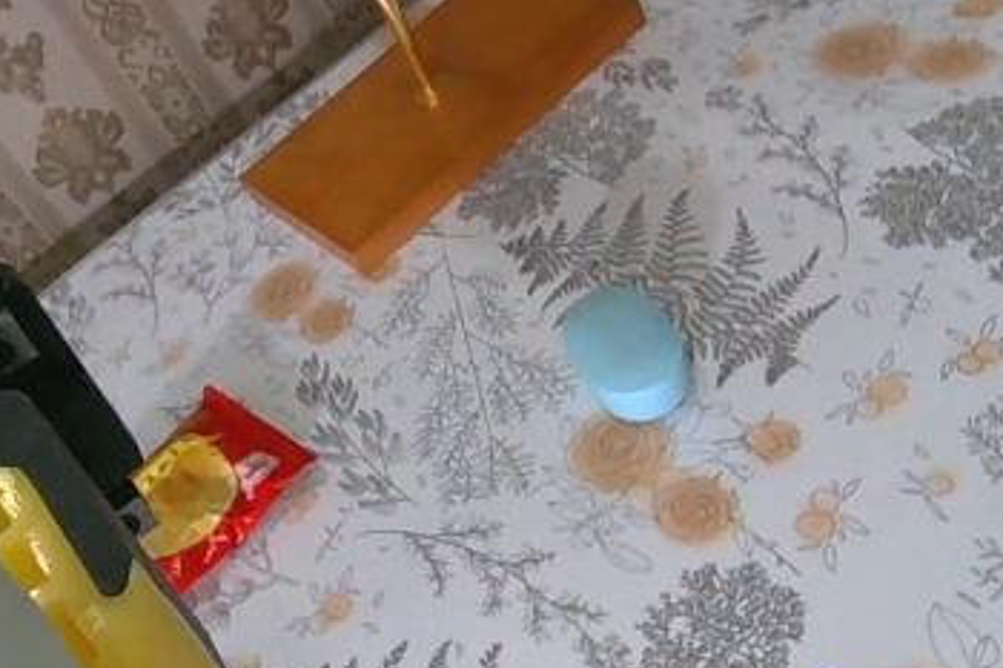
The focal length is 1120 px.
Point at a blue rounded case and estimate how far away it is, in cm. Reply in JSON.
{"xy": [629, 351], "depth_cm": 43.9}
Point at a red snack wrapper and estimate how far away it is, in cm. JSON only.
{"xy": [204, 480], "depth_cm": 50.3}
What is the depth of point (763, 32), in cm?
56.6
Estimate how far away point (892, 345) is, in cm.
42.1
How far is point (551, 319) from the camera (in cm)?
50.2
